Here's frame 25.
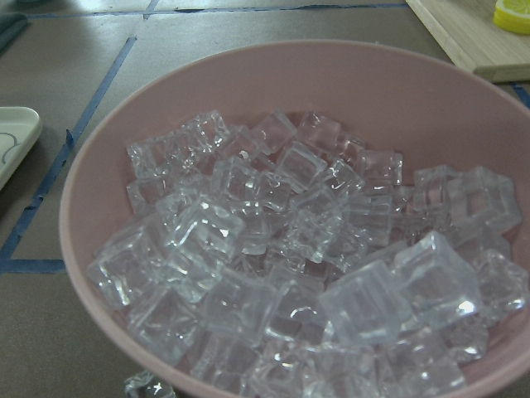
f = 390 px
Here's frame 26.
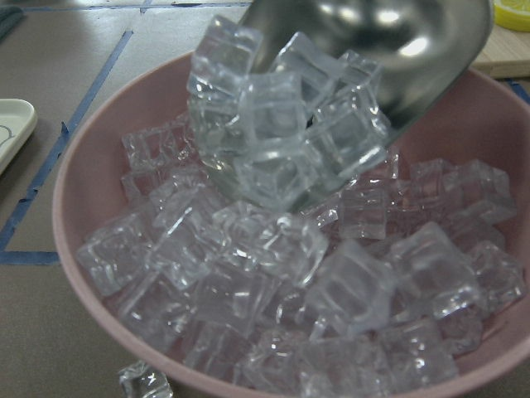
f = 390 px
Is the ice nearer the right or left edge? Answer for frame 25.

Right

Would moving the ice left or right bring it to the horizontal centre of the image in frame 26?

Left

